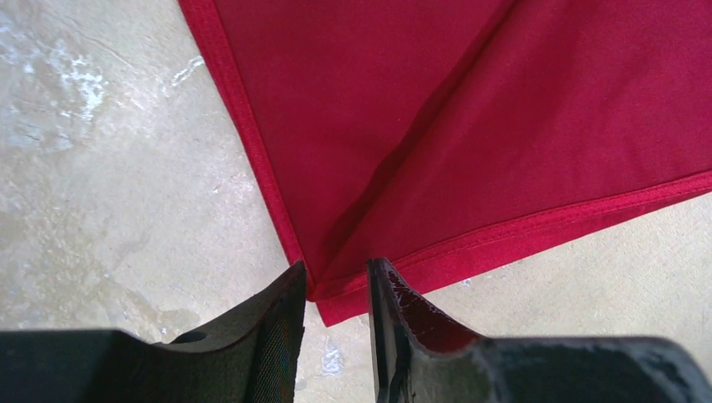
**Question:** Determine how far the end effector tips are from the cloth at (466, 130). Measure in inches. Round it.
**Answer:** 3 inches

